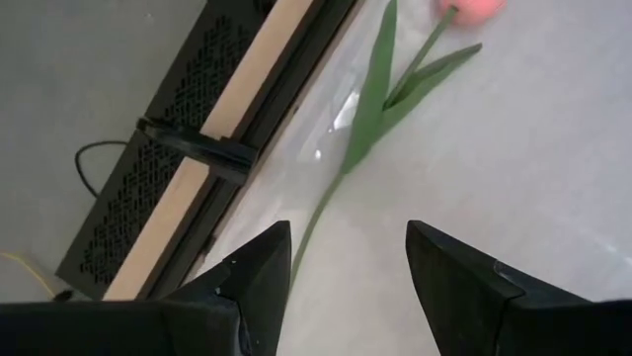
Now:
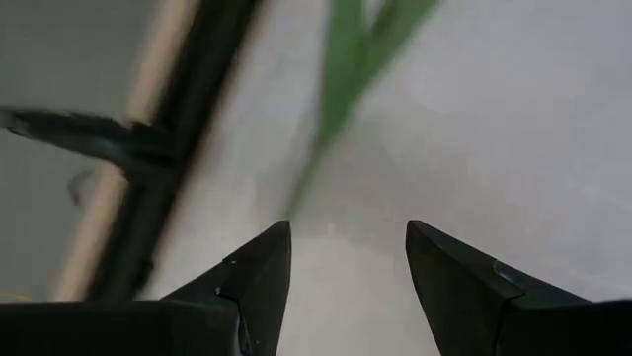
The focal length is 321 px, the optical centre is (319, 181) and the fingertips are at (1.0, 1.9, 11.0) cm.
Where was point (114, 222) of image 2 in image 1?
[192, 202]
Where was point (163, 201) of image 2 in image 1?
[232, 194]
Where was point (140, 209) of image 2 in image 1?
[217, 198]
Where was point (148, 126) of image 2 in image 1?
[232, 140]
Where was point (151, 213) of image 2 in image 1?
[223, 201]
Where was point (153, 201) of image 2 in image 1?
[227, 193]
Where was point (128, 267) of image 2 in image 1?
[201, 238]
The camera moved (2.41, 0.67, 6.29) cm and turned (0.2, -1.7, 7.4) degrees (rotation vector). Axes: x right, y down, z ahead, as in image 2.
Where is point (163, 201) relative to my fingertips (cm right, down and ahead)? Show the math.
In image 1: (232, 194)
Lens distortion: small
With the camera's turn undone = (232, 194) rotated by (-0.2, 1.7, -7.4) degrees = (245, 205)
Parallax in x = 245 − 163 = 82 px
Pixels from centre = 245 − 319 = -74 px
Depth = (focal length × move right − pixels from centre × move ahead) ÷ parallax = (321 × 2.41 − (-74) × 6.29) ÷ 82 = (773.61 − (-465.46)) ÷ 82 = 1239.07 ÷ 82 = 15.1 cm
Right of the camera = (x − centre x) × depth ÷ focal length = (163 − 319) × 15.1 ÷ 321 = -7.3 cm
Down from the camera = (y − centre y) × depth ÷ focal length = (201 − 181) × 15.1 ÷ 321 = 0.9 cm
Offset = (right, down, depth) − fingertips = (-7.3, 0.9, 15.1) − (1.0, 1.9, 11.0) = (-8.3, -1.0, 4.1) cm
Between the fingers? no
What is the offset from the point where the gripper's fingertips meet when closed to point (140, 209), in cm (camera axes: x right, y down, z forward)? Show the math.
In image 1: (217, 198)
Lens distortion: small
With the camera's turn undone = (217, 198) rotated by (-0.2, 1.7, -7.4) degrees = (230, 211)
Parallax in x = 230 − 140 = 90 px
Pixels from centre = 230 − 319 = -89 px
Depth = (focal length × move right − pixels from centre × move ahead) ÷ parallax = (321 × 2.41 − (-89) × 6.29) ÷ 90 = (773.61 − (-559.81)) ÷ 90 = 1333.42 ÷ 90 = 14.8 cm
Right of the camera = (x − centre x) × depth ÷ focal length = (140 − 319) × 14.8 ÷ 321 = -8.3 cm
Down from the camera = (y − centre y) × depth ÷ focal length = (209 − 181) × 14.8 ÷ 321 = 1.3 cm
Offset = (right, down, depth) − fingertips = (-8.3, 1.3, 14.8) − (1.0, 1.9, 11.0) = (-9.3, -0.6, 3.8) cm
Between the fingers? no
